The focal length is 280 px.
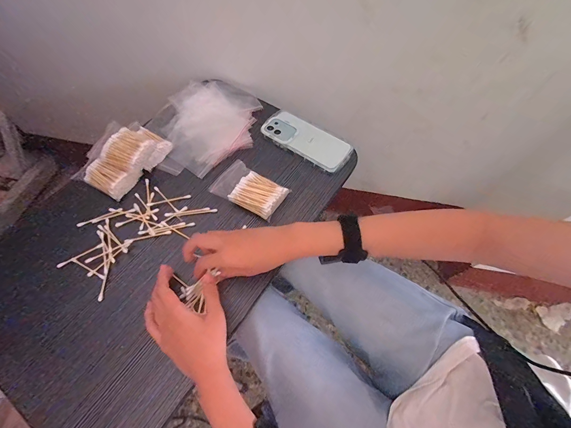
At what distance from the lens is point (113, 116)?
925mm

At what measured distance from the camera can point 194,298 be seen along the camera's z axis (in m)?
0.386

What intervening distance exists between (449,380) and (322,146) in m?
0.397

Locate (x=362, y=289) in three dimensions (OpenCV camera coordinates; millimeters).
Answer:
(116, 114, 420)

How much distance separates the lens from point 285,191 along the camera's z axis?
44.8 centimetres

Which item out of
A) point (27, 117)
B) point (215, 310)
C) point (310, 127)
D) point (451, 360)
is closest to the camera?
point (215, 310)

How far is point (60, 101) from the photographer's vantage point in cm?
86.9

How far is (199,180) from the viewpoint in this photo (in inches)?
18.76

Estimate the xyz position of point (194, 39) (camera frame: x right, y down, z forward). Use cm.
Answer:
(-23.2, -44.5, 71.2)

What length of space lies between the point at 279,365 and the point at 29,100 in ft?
3.464

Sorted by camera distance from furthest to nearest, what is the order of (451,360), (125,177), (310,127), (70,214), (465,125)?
(70,214)
(465,125)
(310,127)
(125,177)
(451,360)

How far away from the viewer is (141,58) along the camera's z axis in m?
0.792

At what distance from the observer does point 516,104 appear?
0.505 metres

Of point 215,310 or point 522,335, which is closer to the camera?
point 215,310

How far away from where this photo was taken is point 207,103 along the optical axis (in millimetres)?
542

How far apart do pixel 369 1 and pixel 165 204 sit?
492 mm

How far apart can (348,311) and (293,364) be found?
111 millimetres

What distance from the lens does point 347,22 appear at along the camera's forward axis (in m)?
0.548

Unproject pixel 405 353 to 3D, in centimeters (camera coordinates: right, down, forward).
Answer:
(17.2, 20.0, 40.1)

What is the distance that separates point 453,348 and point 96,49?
3.480ft

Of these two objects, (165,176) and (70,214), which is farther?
(70,214)

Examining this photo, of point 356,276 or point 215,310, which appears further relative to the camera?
point 356,276

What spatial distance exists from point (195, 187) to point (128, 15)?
565 mm
